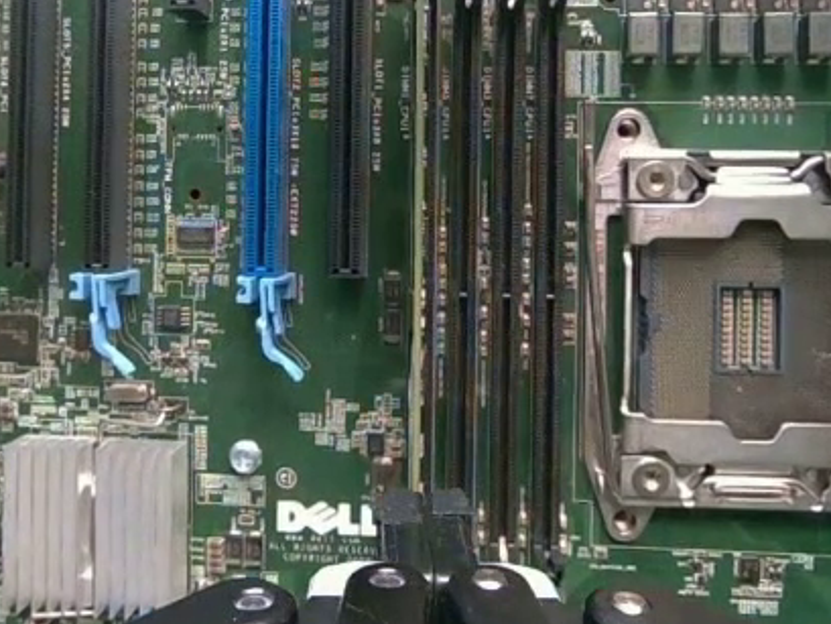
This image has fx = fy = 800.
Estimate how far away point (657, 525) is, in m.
0.194
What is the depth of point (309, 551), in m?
0.202
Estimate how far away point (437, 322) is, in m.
0.198
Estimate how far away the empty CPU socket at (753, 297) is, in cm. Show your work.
Actual size ≈ 8.5 cm
Edges: (750, 511), (756, 151)
Size in pixels = √((756 − 750)² + (511 − 151)²) = 360 px
Distance = focal length × actual size ÷ size in pixels = 800 × 8.5 ÷ 360 = 18.9 cm
